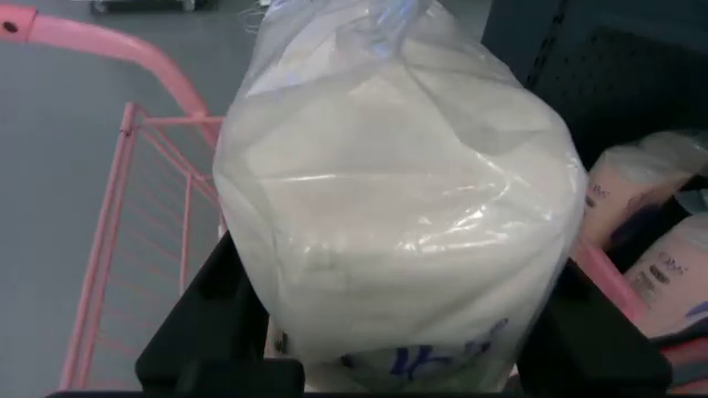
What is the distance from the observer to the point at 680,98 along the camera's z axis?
52.5 cm

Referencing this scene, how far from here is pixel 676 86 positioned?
505 millimetres

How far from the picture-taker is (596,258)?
1.193 feet

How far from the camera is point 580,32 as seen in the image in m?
0.403

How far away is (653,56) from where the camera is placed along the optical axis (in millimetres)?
462

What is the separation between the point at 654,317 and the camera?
45.9 centimetres

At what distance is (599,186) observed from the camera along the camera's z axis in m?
0.479

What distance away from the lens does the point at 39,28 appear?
32.8cm
